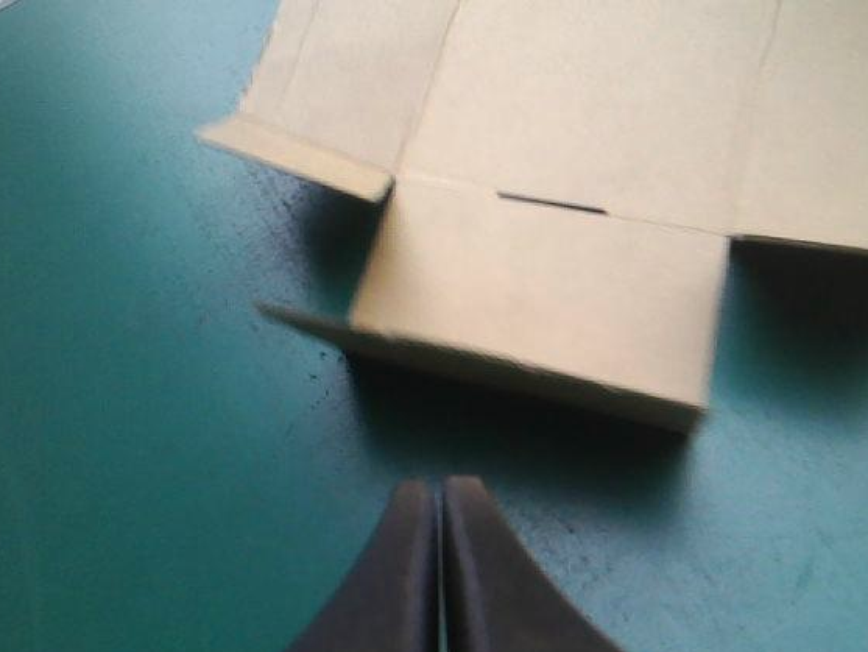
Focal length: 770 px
Compared with the jaws, is the smooth teal-green cover @ (165,468) on the left or the right?
=> left
What's the approach-axis offset to the smooth teal-green cover @ (165,468) from the fingertips in inches? Leave out the unit.
=> 9.4
